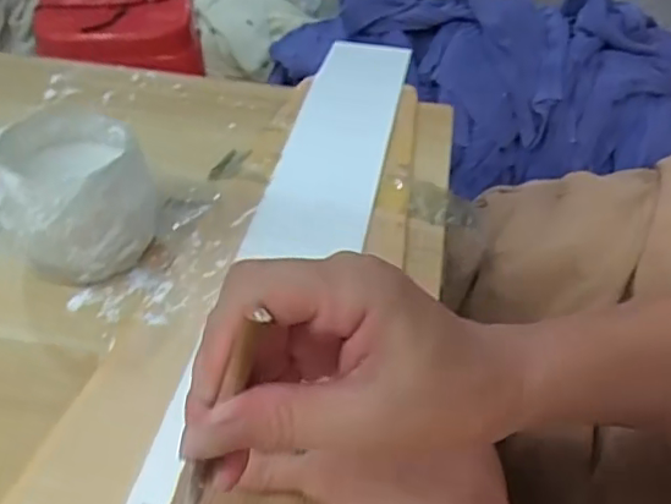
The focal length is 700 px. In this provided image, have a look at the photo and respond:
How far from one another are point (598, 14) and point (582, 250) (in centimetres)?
73.3

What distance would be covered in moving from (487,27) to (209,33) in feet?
2.92

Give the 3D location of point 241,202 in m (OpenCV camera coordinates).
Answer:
(-0.065, -0.034, 0.484)

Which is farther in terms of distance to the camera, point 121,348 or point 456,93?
point 456,93

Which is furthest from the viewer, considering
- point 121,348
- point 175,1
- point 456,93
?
point 175,1

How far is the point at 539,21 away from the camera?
3.805ft

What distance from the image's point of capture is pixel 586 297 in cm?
53.2

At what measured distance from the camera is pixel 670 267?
0.51 meters

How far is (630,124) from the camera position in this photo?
114.1 cm

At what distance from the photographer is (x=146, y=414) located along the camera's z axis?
1.197 ft

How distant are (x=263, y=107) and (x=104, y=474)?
1.105 feet

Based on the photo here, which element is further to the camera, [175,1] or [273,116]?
[175,1]

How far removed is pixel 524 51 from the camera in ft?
3.68

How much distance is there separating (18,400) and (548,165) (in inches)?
36.98

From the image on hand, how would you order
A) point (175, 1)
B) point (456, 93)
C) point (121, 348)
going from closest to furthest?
point (121, 348) < point (456, 93) < point (175, 1)

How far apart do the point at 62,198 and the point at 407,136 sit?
0.28 metres

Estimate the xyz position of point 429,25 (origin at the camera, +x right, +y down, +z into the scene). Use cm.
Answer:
(15.2, -36.6, 112.0)

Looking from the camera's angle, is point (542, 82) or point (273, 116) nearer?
point (273, 116)

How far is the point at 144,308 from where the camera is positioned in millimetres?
416

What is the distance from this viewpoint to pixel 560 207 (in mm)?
640

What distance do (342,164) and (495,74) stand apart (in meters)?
0.63

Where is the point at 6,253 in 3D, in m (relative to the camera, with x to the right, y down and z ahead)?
(-0.207, 0.001, 0.442)

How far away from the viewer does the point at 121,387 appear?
0.38 meters
